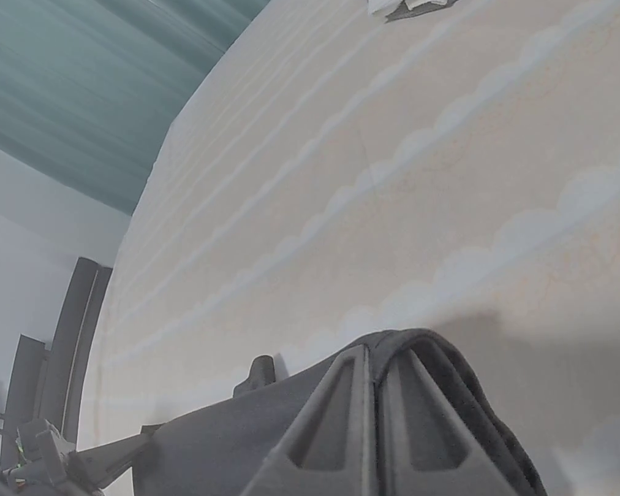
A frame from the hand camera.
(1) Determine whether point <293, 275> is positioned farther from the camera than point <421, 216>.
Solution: Yes.
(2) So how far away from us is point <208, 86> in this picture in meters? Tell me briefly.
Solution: Approximately 0.956 m.
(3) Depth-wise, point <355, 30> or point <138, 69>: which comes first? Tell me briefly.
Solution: The closer one is point <355, 30>.
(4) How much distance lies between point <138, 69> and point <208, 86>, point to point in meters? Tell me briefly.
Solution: approx 0.815 m
